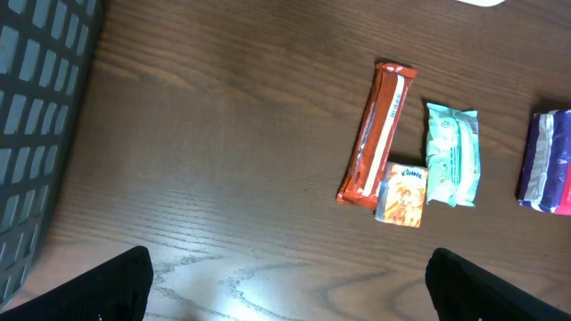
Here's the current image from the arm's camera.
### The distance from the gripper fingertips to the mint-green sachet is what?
32.1 cm from the fingertips.

